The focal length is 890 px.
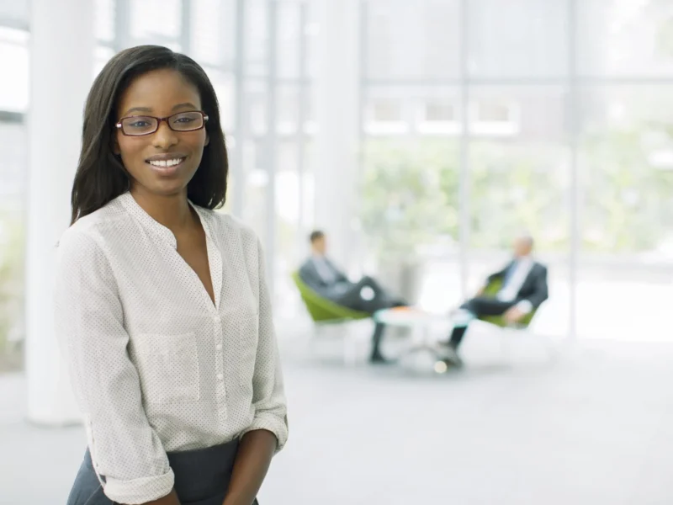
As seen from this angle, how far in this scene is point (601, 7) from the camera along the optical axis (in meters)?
11.4

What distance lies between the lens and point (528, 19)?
1168 centimetres

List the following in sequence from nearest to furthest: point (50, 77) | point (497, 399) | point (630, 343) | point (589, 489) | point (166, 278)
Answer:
point (166, 278)
point (589, 489)
point (50, 77)
point (497, 399)
point (630, 343)

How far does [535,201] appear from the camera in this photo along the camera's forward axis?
11844 millimetres

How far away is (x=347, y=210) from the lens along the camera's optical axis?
12328 mm

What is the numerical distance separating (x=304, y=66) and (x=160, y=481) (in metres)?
11.2

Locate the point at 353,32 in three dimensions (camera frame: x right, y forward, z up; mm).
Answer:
(238, 12273, 3036)

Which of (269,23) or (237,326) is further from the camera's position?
(269,23)

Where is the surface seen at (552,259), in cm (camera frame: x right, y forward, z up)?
(284, 1171, -9)

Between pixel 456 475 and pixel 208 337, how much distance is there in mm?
4061

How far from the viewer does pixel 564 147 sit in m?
11.6

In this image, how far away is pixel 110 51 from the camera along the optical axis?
859cm

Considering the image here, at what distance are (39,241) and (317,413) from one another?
7.97 ft

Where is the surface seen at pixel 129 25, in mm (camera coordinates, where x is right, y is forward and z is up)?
(-2070, 8914, 2273)

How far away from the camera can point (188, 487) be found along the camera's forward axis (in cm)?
145

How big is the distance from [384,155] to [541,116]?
221 centimetres

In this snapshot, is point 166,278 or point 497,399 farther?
point 497,399

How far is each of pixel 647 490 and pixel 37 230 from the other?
13.9 feet

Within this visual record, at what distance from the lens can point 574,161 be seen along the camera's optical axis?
1157 centimetres

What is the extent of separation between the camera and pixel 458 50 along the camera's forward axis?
39.3 feet

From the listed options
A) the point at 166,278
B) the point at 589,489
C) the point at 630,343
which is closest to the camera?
the point at 166,278

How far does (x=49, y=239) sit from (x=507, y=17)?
7724 millimetres

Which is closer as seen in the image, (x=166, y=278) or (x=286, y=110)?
(x=166, y=278)
